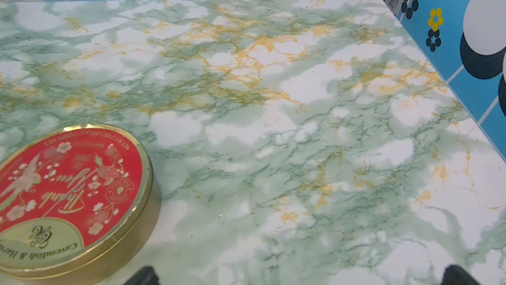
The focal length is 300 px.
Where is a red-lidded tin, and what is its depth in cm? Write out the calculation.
Pixel: (65, 211)
Opposite edges: (27, 145), (105, 277)
Size in the image = sqrt((105 - 27)^2 + (277 - 145)^2) = 153 px
True size: about 10.1 cm
Depth = focal length * true size / size in the image = 300 * 10.1 / 153 = 19.8 cm
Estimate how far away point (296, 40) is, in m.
0.398
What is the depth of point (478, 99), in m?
0.402
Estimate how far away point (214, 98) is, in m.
0.313
